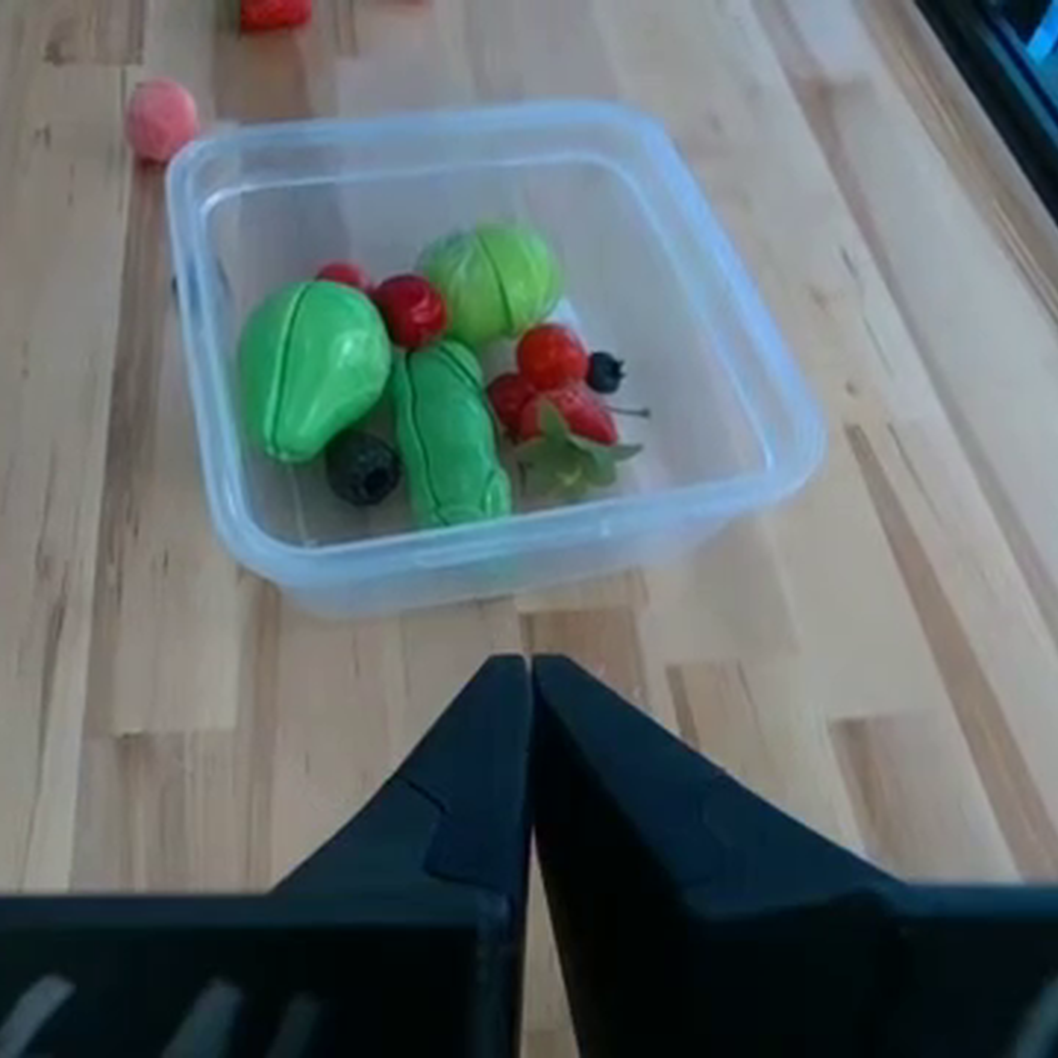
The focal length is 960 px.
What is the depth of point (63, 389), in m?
0.337
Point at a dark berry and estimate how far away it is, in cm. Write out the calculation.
Position in the image: (360, 456)
Edges: (335, 440), (386, 492)
Size in the image = sqrt((386 - 335)^2 + (492 - 440)^2) = 73 px
Physical size ≈ 2.5 cm
Distance from the camera = focal length * physical size / size in the image = 960 * 2.5 / 73 = 32.9 cm
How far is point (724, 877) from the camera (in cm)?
6.0
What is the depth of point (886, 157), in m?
0.449
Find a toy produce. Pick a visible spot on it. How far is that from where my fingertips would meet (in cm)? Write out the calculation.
Where the fingertips would meet: at (538, 696), depth ≈ 10.9 cm
Toy produce: at (315, 342), depth ≈ 30.2 cm
Ahead = object depth - fingertip depth = 30.2 - 10.9 = 19.3 cm
Right of the fingertips ≈ -5.2 cm
Down from the fingertips ≈ -7.9 cm
Distance = sqrt(ahead^2 + right^2 + down^2) = sqrt(19.3^2 + (-5.2)^2 + (-7.9)^2) = 21.5 cm
